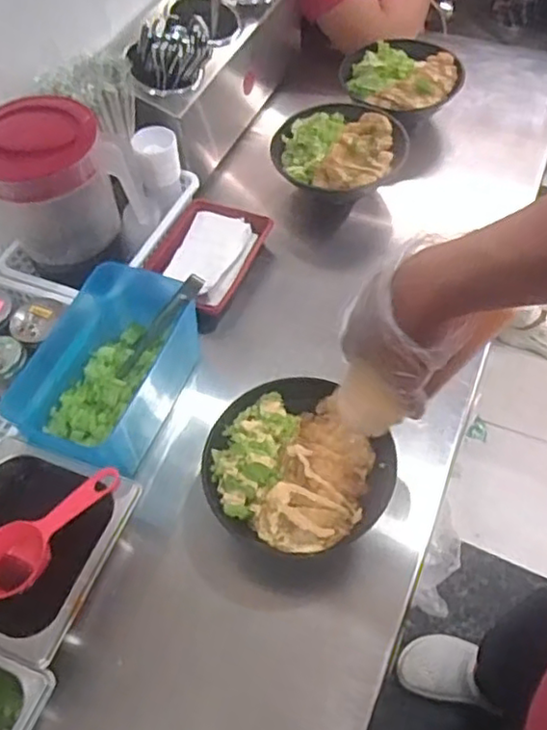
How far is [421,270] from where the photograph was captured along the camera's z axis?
0.448 metres

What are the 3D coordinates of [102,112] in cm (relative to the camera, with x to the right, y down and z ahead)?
(-19.5, -28.9, 75.1)

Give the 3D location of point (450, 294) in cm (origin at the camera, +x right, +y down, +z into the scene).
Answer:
(11.9, -4.7, 43.7)

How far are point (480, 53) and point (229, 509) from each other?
35.69 inches

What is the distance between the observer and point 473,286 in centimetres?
42.6

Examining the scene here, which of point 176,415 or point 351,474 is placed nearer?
point 351,474

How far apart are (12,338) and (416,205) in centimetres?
64.7

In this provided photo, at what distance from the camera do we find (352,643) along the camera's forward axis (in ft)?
1.981

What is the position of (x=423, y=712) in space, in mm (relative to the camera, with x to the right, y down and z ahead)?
(286, 662, 1257)

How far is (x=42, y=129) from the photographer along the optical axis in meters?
0.707

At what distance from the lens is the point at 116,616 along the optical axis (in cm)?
66.4

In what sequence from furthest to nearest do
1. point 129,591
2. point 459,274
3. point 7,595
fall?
point 129,591, point 7,595, point 459,274

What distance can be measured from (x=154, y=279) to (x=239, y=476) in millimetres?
246

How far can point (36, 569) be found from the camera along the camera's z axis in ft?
2.098

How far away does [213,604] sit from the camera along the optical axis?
0.635m

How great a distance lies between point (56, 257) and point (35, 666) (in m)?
0.462

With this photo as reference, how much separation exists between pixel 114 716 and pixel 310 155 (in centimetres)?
69.0

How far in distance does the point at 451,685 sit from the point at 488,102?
1016 mm

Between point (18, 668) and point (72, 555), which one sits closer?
point (18, 668)

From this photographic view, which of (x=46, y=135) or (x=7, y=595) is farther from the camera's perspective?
(x=46, y=135)

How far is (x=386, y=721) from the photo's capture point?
4.088ft

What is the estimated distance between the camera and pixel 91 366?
2.453ft

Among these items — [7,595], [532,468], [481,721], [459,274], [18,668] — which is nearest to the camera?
[459,274]
